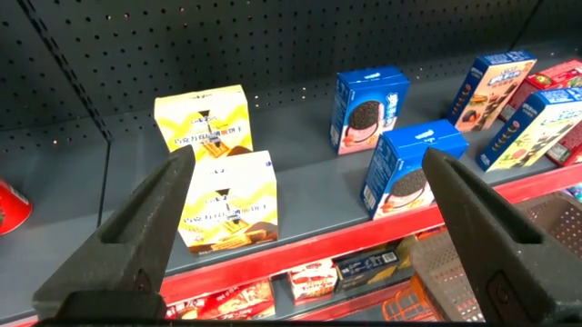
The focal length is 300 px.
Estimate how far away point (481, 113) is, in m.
0.565
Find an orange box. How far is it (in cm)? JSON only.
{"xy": [500, 69], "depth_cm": 48.8}
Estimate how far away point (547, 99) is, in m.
0.411
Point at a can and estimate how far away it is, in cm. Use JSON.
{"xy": [15, 204], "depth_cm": 43.6}
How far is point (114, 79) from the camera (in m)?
0.513
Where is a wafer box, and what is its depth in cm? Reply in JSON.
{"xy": [396, 192], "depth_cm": 41.0}
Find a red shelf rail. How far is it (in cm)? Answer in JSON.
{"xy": [213, 278], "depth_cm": 40.7}
